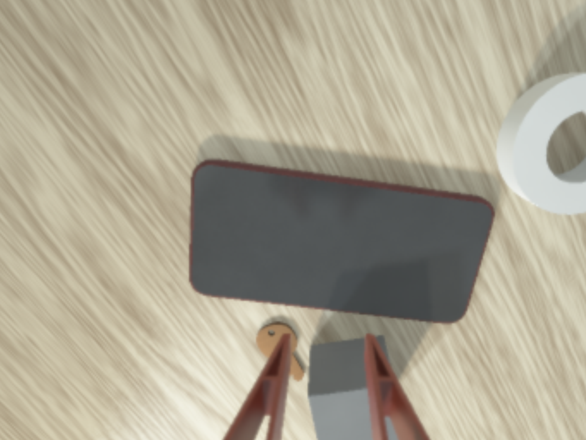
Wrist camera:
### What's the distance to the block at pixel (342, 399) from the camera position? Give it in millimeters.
Close to 198 millimeters.

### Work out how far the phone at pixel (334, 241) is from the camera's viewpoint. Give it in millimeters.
About 210 millimeters.

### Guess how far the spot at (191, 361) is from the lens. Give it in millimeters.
Approximately 248 millimeters.

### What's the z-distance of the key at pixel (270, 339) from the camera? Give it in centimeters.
I'd estimate 23.6 centimeters.

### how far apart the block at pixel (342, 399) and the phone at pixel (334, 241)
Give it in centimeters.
Around 7.7 centimeters.

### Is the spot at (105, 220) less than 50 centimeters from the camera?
Yes

